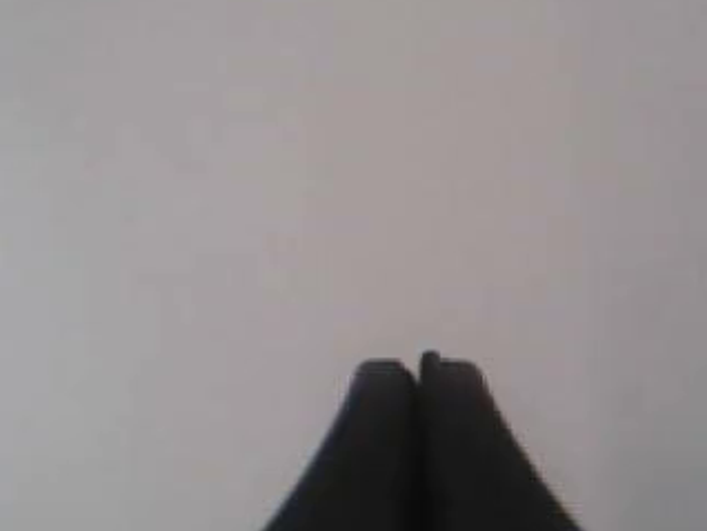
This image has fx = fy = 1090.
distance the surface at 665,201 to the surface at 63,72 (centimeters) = 19.6
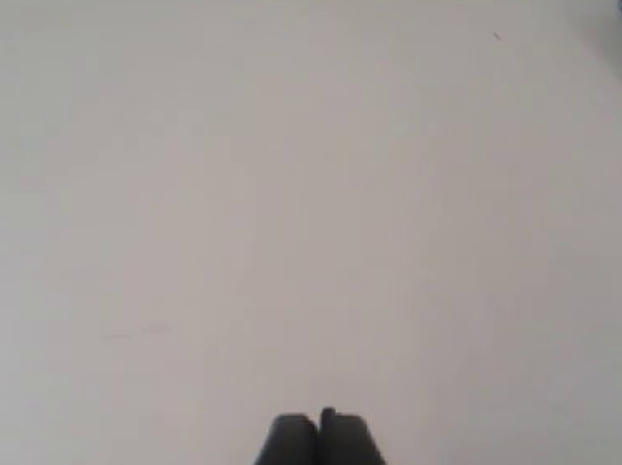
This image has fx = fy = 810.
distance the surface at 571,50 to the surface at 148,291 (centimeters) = 23.6
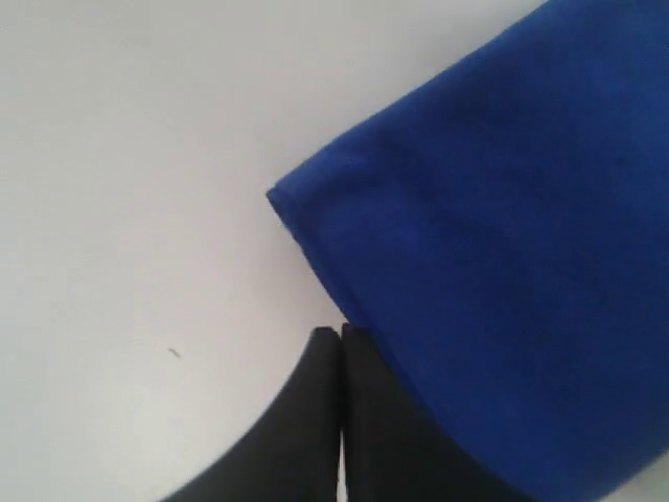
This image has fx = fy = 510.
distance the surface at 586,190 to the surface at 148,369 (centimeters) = 20.0
